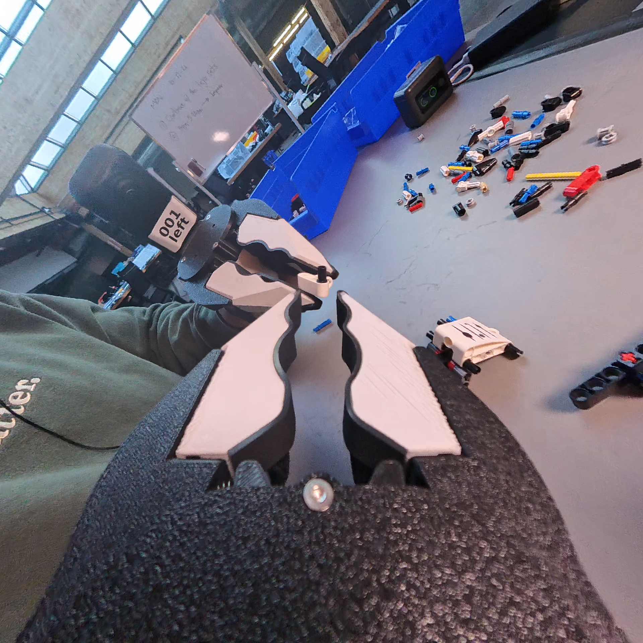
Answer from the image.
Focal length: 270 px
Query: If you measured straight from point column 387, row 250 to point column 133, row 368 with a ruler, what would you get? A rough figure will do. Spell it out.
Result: Thirty-two centimetres
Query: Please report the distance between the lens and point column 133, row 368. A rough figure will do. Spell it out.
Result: Thirty-one centimetres
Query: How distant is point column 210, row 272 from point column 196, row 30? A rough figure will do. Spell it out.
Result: Two hundred sixty centimetres
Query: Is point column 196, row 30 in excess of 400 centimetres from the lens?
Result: No
